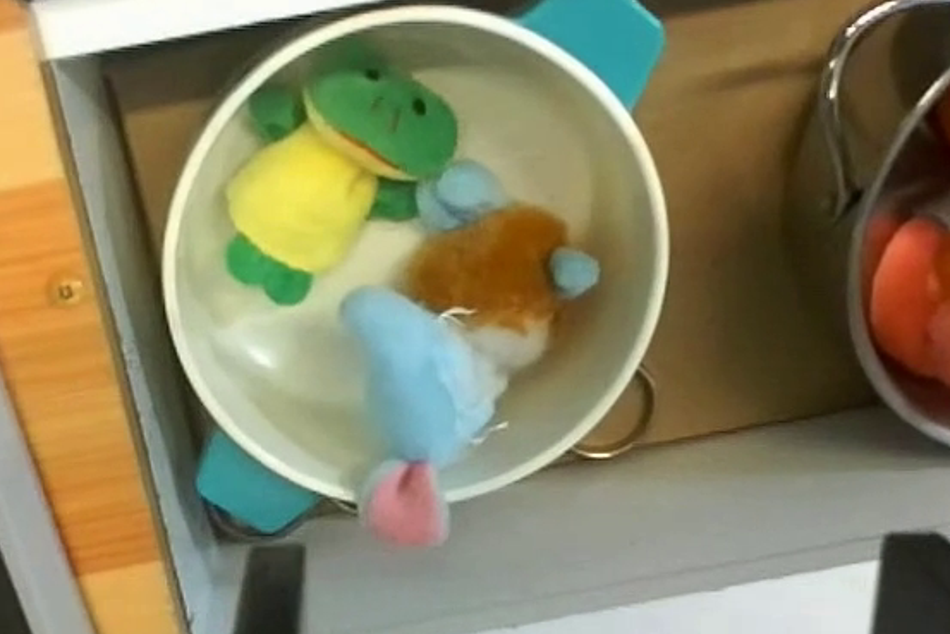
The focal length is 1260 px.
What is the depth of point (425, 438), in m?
0.33
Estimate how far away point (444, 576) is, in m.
0.34
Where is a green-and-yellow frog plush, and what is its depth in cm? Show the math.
Position in the image: (365, 131)
Endpoints: (247, 284), (391, 68)
Span in pixels = √((391 - 247)² + (284 - 68)²) = 260 px
Physical span ≈ 6.9 cm
Distance from the camera = focal length × physical span / span in pixels = 1260 × 6.9 / 260 = 33.4 cm
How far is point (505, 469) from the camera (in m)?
0.34
